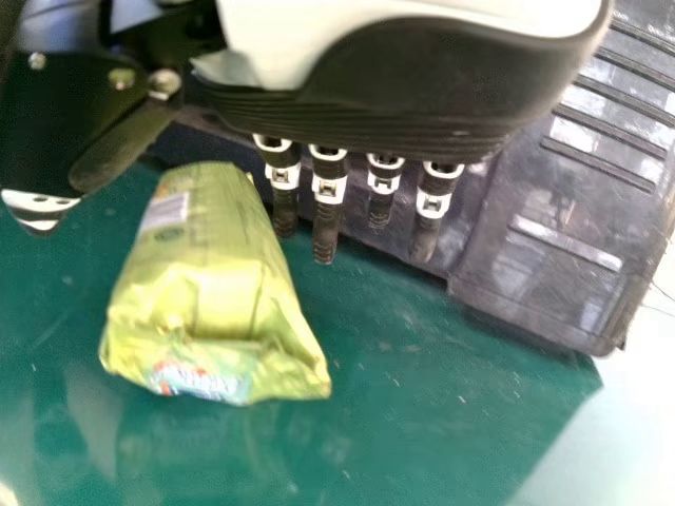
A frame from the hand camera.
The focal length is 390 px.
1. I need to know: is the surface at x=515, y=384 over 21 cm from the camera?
no
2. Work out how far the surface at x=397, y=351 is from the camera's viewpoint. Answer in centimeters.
Along the camera's viewing axis, the surface at x=397, y=351 is 15.6 cm out.
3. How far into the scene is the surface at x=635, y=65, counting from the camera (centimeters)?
From where the picture was taken, the surface at x=635, y=65 is about 14.3 cm away.
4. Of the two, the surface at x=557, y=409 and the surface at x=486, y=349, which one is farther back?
Of the surface at x=557, y=409 and the surface at x=486, y=349, the one sitting further away is the surface at x=486, y=349.
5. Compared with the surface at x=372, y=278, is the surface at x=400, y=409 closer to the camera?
yes
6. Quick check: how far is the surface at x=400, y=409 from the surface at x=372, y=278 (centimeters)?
The straight-line distance between the surface at x=400, y=409 and the surface at x=372, y=278 is 10.6 cm.
